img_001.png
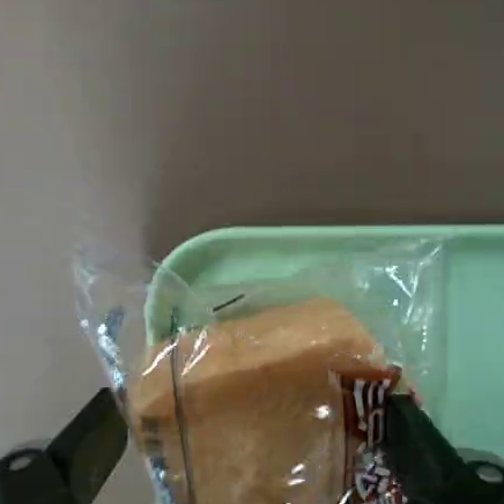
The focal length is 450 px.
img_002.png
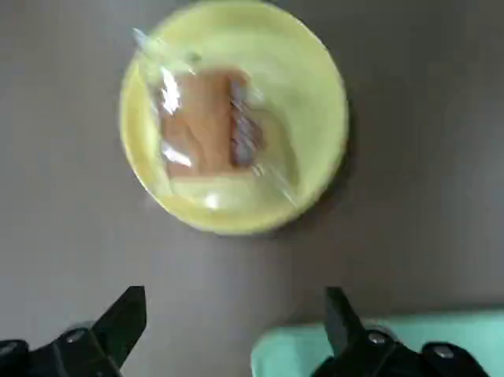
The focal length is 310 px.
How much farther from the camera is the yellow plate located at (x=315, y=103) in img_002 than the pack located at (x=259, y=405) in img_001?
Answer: 12.5 cm
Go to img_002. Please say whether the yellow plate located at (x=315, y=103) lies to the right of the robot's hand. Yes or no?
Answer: Yes
